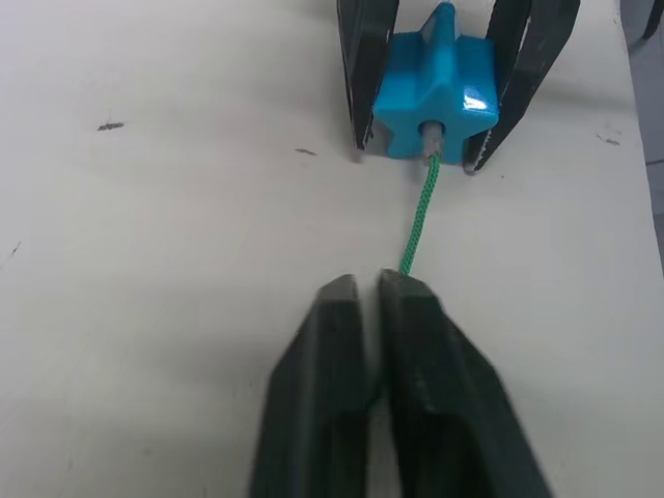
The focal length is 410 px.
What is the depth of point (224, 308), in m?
0.101
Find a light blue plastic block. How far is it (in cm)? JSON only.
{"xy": [439, 78], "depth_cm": 9.7}
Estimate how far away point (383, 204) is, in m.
0.116
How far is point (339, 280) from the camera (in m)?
0.100
